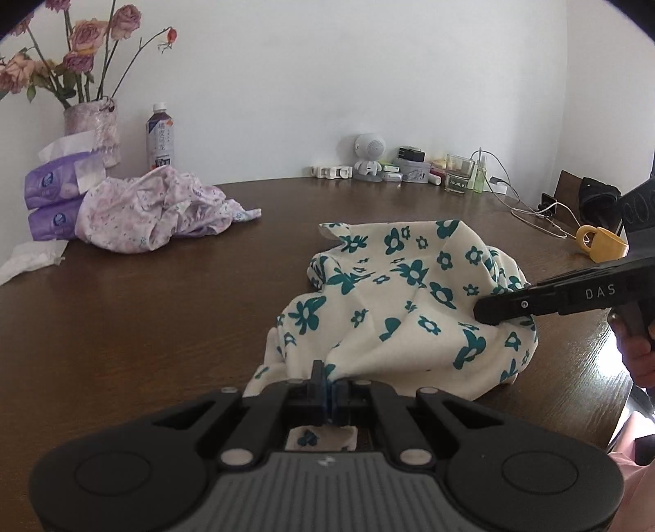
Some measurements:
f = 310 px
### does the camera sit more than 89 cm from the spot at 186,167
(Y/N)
N

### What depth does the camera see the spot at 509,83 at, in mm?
843

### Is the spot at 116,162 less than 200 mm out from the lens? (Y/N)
N

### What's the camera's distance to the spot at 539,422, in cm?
17.6

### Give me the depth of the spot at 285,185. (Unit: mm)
662

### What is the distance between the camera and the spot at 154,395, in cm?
17.9

